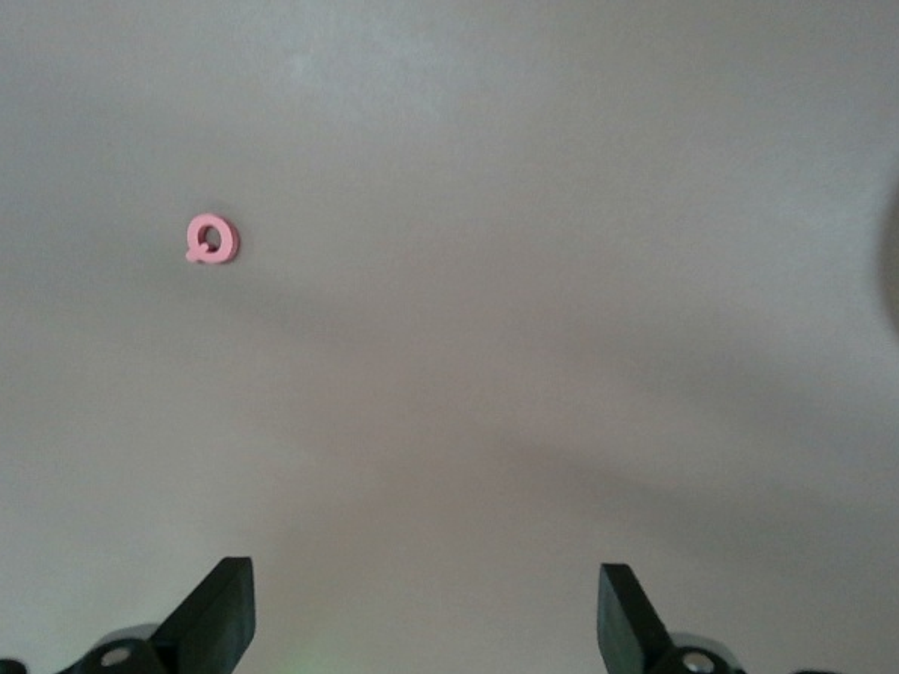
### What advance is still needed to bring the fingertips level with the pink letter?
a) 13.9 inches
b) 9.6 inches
b

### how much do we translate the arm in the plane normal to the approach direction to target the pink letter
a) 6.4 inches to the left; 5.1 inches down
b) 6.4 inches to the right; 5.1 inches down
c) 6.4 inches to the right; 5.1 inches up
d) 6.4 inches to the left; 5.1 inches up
d

